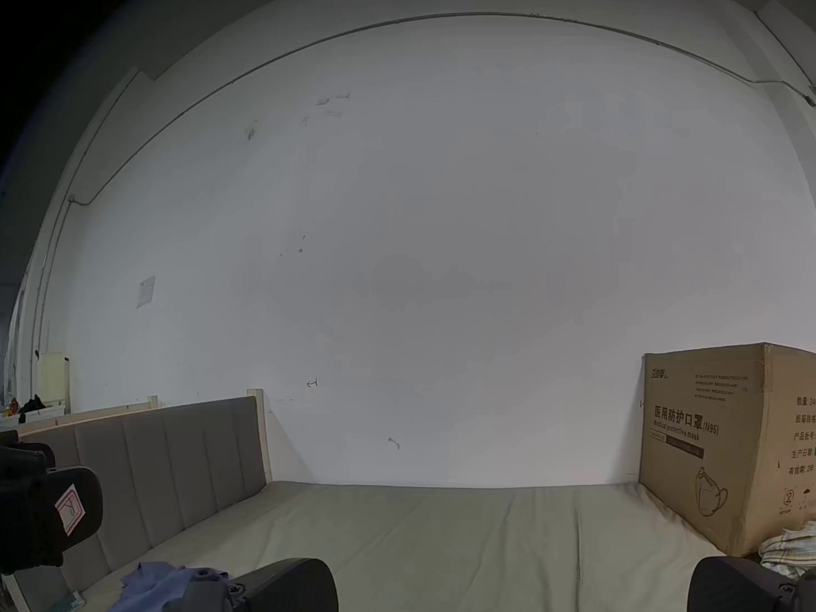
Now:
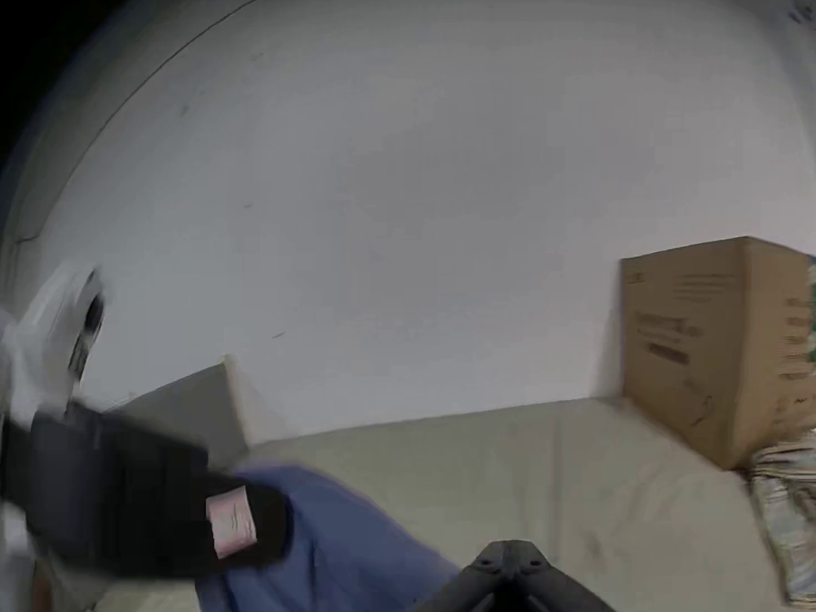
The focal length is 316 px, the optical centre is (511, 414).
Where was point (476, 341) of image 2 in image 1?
[505, 422]
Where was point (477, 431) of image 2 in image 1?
[499, 508]
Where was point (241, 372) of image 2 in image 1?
[270, 410]
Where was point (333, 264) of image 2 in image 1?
[377, 326]
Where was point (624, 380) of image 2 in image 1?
[640, 468]
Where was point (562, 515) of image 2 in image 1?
[583, 595]
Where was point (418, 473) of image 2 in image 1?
[442, 542]
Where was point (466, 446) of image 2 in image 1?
[488, 522]
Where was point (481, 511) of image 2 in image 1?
[506, 586]
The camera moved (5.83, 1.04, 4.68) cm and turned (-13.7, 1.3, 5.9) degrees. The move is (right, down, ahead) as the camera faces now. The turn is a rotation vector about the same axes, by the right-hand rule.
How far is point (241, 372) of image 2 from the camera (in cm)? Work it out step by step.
In image 1: (270, 410)
Lens distortion: too large to triangulate
Depth ≈ 94.0 cm
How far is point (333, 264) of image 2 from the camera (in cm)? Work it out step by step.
In image 1: (377, 326)
Lens distortion: too large to triangulate
Depth ≈ 87.8 cm
